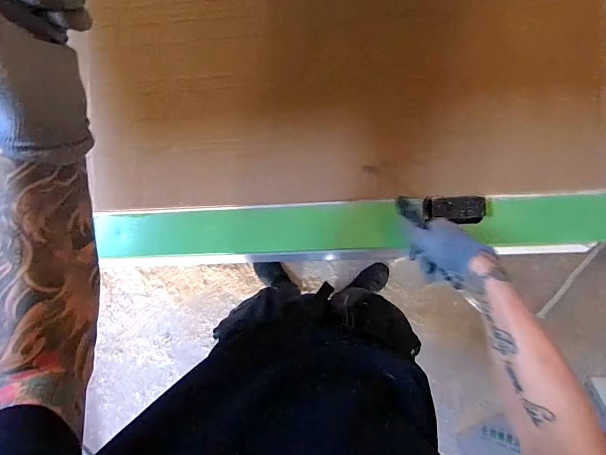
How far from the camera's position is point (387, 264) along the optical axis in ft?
5.058

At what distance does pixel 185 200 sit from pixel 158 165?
86mm

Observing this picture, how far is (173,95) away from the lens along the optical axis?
0.704m

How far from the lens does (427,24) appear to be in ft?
2.201

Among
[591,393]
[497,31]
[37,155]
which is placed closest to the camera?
[37,155]

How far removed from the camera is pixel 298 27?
0.679 m

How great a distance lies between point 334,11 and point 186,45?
276mm

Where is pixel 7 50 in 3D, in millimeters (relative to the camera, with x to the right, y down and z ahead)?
(-182, -109, 223)

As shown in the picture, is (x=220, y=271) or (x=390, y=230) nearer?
(x=390, y=230)

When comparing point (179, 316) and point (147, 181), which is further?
point (179, 316)

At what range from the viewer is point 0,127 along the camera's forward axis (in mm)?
242

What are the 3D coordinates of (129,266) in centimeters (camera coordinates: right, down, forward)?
(-74.3, 16.6, 157.0)

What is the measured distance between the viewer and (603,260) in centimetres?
155.9

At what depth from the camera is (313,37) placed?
26.86 inches

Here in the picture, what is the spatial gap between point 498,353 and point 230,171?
0.548 metres

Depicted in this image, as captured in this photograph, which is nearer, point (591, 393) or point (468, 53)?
point (468, 53)

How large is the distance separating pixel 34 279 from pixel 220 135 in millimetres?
498

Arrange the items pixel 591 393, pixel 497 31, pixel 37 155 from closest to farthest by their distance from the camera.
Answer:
pixel 37 155
pixel 497 31
pixel 591 393

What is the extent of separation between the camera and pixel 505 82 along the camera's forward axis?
2.266 feet

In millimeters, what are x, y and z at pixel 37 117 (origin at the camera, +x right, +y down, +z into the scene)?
(-186, -77, 254)

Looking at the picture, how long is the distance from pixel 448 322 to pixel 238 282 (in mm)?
867

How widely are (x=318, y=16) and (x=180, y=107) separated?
1.001ft

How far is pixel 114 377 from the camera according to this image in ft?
5.085
